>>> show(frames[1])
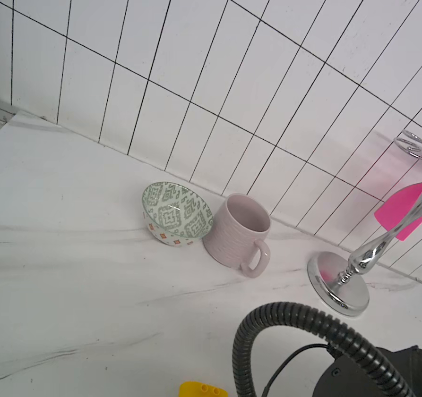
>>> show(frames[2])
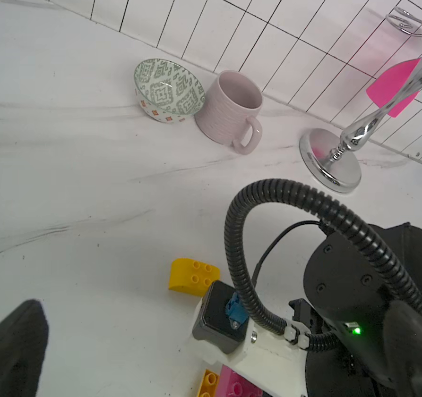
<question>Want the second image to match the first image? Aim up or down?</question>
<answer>Up.</answer>
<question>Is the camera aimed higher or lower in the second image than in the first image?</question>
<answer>Lower.</answer>
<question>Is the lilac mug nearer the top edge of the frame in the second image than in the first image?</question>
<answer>Yes.</answer>
